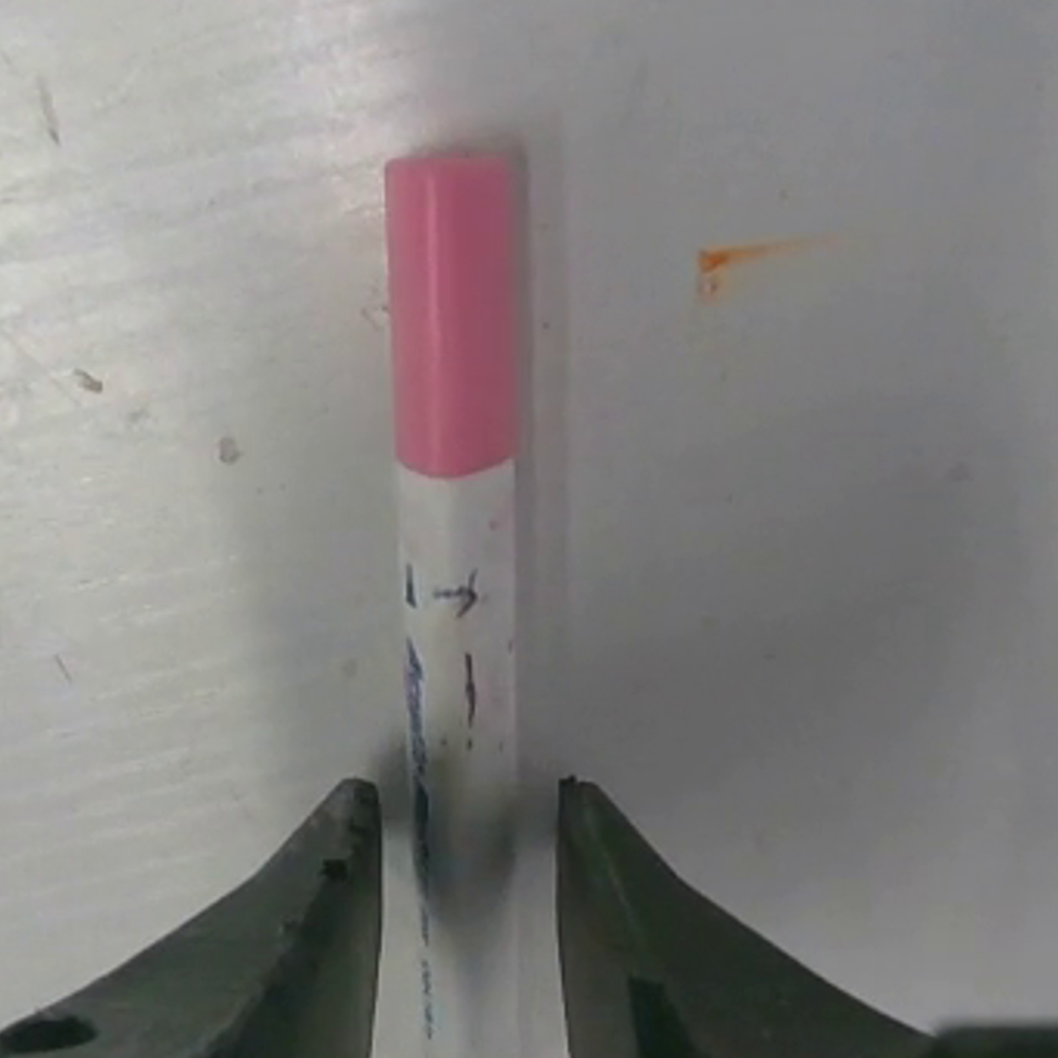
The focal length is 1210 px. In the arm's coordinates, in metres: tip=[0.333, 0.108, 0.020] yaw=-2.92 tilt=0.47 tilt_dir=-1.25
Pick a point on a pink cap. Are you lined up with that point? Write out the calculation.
Pink cap: at (454, 203)
Where the gripper would land: (470, 806)
Error right in the image ≈ -0.001 m
Error up in the image ≈ 0.071 m
Image right, in the arm's axes = (cos(yaw), sin(yaw)) = (cos(-2.92), sin(-2.92)) = (-0.976, -0.220)
Image up, in the arm's axes = (-sin(yaw), cos(yaw)) = (0.220, -0.976)
Move = error right × image right + error up × image up = -0.001 × (-0.976, -0.220) + 0.071 × (0.220, -0.976) = (0.017, -0.069) m
Target = tip + move = (0.333, 0.108) + (0.017, -0.069) = (0.350, 0.039) m
Distance to move = √(0.017² + (-0.069)²) = 0.071 m
Lined up (within 0.02 m)? 0.071 ≥ 0.02, so no
